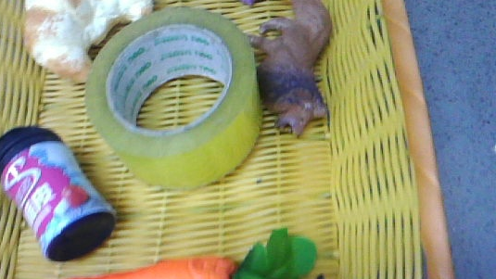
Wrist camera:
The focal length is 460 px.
Could you tell me the width of the can seen at (70,217)? Tell me briefly.
Close to 1.7 inches.
camera to the croissant seen at (64,22) distance pls
Tell me briefly.
Roughly 12.9 inches.
how long the can seen at (70,217) is? Tell me briefly.
Probably 3.6 inches.
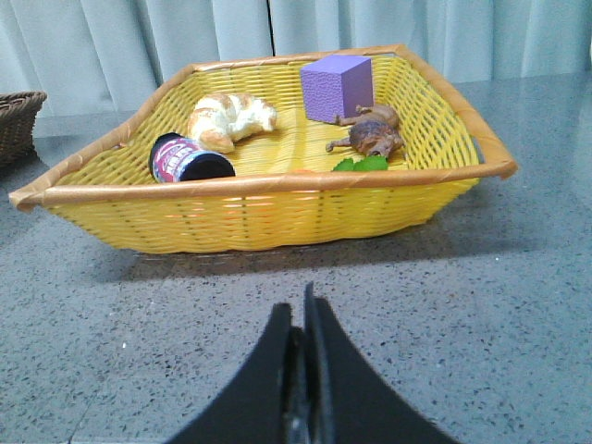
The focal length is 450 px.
Could you tell me the width of the croissant seen at (223,119)? Tell me briefly.
Close to 3.6 inches.
camera to the croissant seen at (223,119) distance pls
Tell me briefly.
Roughly 18.9 inches.
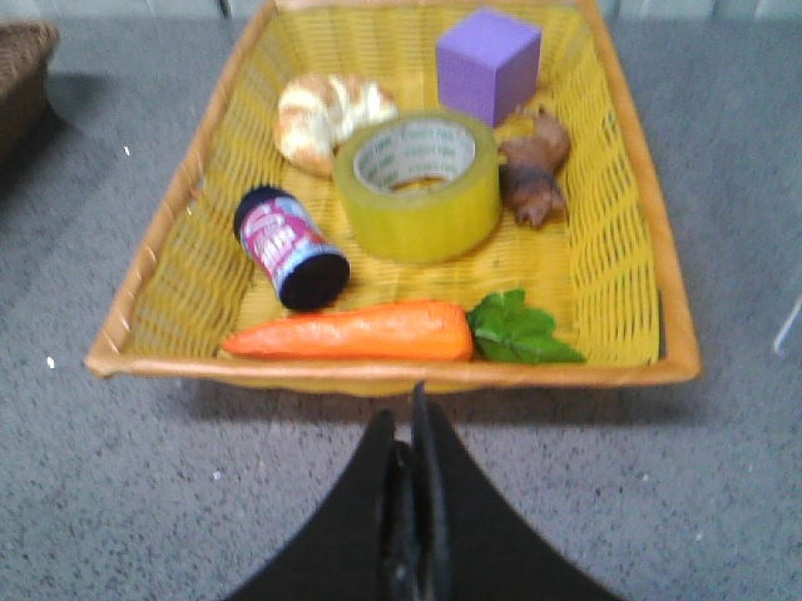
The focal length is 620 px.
camera to the can seen at (307,269) distance pls
Tell me briefly.
Roughly 14.1 inches.
